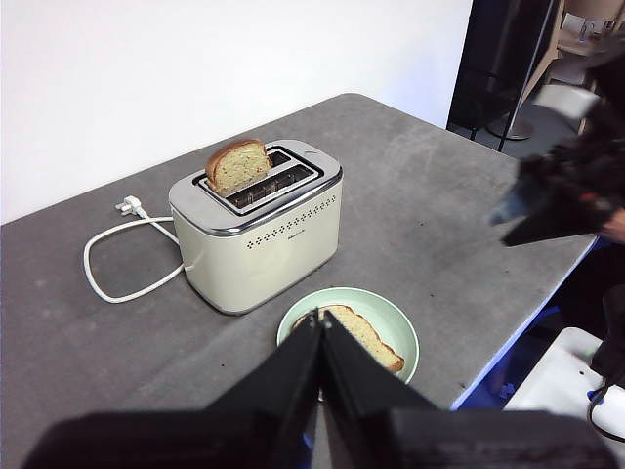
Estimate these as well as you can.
How far apart are pixel (47, 136) and pixel (103, 222) in real space, point to point?
Options: 8.9cm | 18.0cm
=> 18.0cm
How far apart are pixel (251, 44) and pixel (378, 121) in real space, point to point?
Options: 38.0cm | 54.9cm | 26.4cm | 18.3cm
=> 38.0cm
How far apart are pixel (181, 128) and pixel (289, 106) in real space, point to point?
Options: 32.7cm | 16.5cm
=> 32.7cm
pixel (181, 128) or pixel (103, 222) nearer to camera
Options: pixel (181, 128) | pixel (103, 222)
=> pixel (103, 222)
Could you estimate how far pixel (378, 121) is from the camera?
Options: 119.1cm | 54.3cm | 24.8cm
=> 119.1cm
what is distance of pixel (289, 106) to the camera
Options: 120.7cm | 209.4cm
=> 120.7cm
